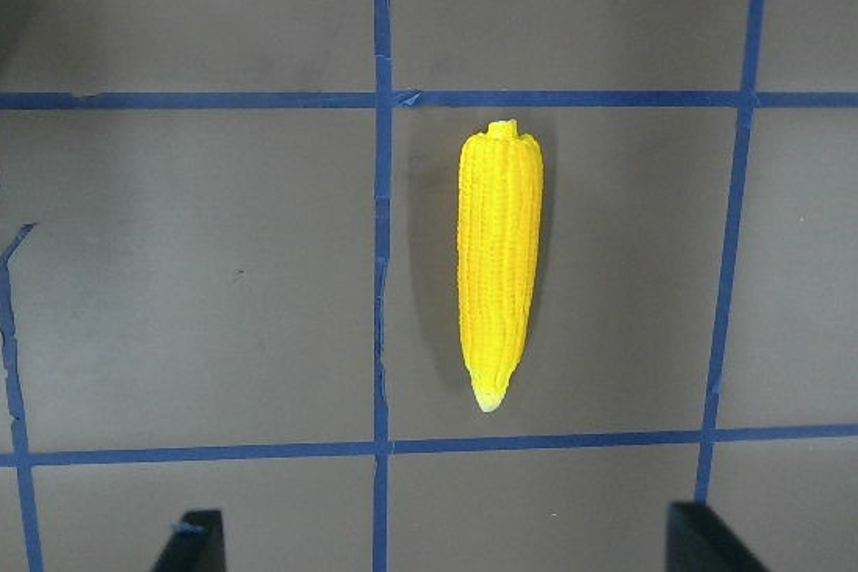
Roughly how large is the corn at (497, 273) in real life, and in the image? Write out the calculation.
True size ≈ 18.5 cm
Edges: (494, 410), (502, 121)
Size in pixels = √((502 − 494)² + (410 − 121)²) = 289 px
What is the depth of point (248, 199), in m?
0.461
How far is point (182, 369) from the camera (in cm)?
48.5
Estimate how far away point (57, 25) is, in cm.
42.8
